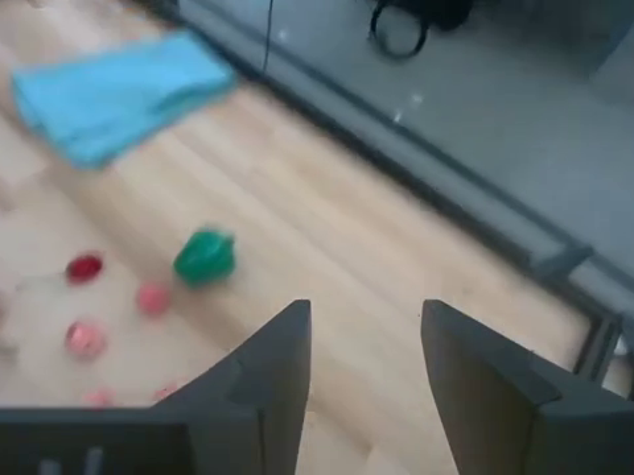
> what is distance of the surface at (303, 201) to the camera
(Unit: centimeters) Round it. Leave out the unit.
48
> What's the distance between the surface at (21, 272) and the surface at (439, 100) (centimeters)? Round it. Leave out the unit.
197
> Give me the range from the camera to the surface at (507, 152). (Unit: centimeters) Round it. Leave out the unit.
190
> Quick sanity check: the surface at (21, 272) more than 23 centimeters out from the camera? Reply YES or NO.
YES
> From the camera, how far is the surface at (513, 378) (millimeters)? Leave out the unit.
64
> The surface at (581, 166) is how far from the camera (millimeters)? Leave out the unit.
1925
